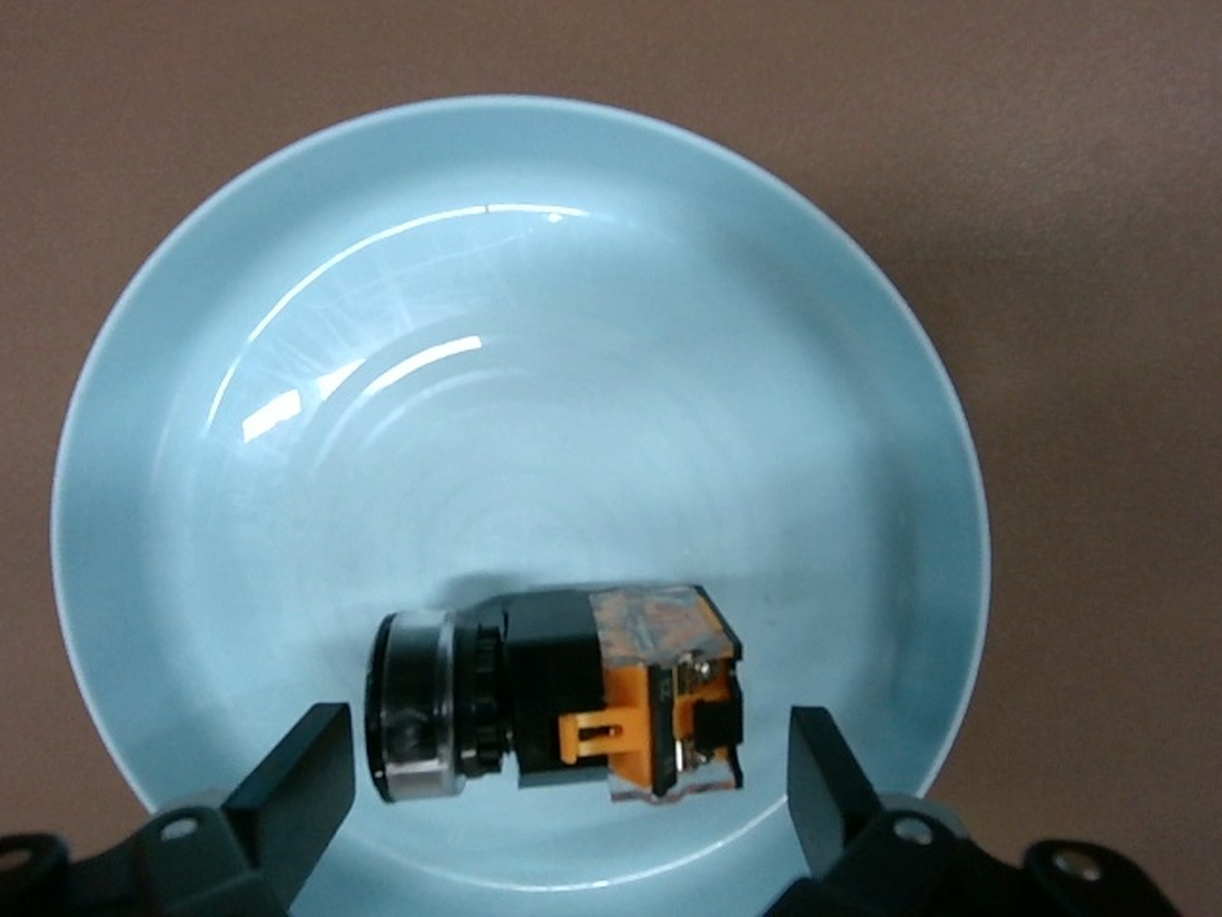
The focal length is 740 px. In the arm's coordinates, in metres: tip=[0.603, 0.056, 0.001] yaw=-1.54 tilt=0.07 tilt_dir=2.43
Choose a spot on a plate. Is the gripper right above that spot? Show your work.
Plate: pixel (478, 348)
Spot straight below the gripper: (571, 741)
Error right in the image ≈ -0.015 m
Error up in the image ≈ 0.088 m
Image right, in the arm's axes = (cos(yaw), sin(yaw)) = (cos(-1.54), sin(-1.54)) = (0.031, -1.000)
Image up, in the arm's axes = (-sin(yaw), cos(yaw)) = (1.000, 0.031)
Move = error right × image right + error up × image up = -0.015 × (0.031, -1.000) + 0.088 × (1.000, 0.031) = (0.088, 0.018) m
Target = tip + move = (0.603, 0.056) + (0.088, 0.018) = (0.691, 0.074) m
Distance to move = √(0.088² + 0.018²) = 0.090 m
Lined up (within 0.02 m)? 0.090 ≥ 0.02, so no
